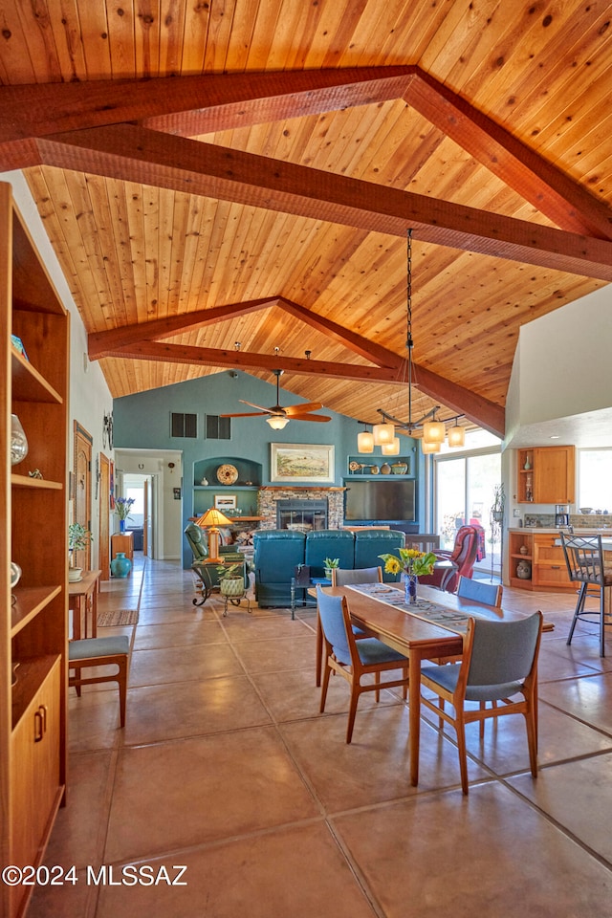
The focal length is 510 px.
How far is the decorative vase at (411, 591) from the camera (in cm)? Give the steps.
Edges: (411, 574), (409, 604)
Real span ~ 19.0 cm
Apparent span = sqrt((411 - 409)**2 + (604 - 574)**2) = 30 px
Depth = focal length * real span / apparent span = 510 * 19.0 / 30 = 323.0 cm
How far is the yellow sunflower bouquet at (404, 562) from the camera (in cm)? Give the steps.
Edges: (379, 557), (436, 560)
Real span ~ 35.2 cm
Apparent span = sqrt((436 - 379)**2 + (560 - 557)**2) = 57 px
Depth = focal length * real span / apparent span = 510 * 35.2 / 57 = 314.9 cm
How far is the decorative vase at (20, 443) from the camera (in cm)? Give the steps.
Edges: (15, 414), (14, 465)
Real span ~ 17.5 cm
Apparent span = sqrt((15 - 14)**2 + (465 - 414)**2) = 51 px
Depth = focal length * real span / apparent span = 510 * 17.5 / 51 = 175.0 cm
